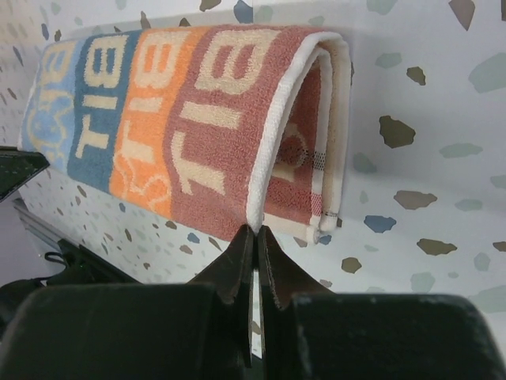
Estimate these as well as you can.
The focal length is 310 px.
depth at the towel:
14.6 cm
the towel - width:
10.7 cm
